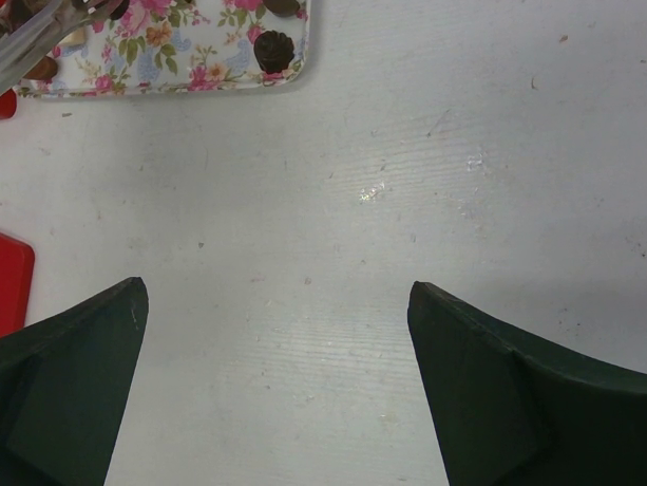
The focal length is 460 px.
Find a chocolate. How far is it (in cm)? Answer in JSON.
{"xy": [274, 47], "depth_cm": 32.3}
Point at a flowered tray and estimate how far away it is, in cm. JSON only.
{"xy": [175, 48], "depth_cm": 36.6}
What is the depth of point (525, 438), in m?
0.077
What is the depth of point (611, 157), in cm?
25.9
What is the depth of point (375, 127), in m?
0.311
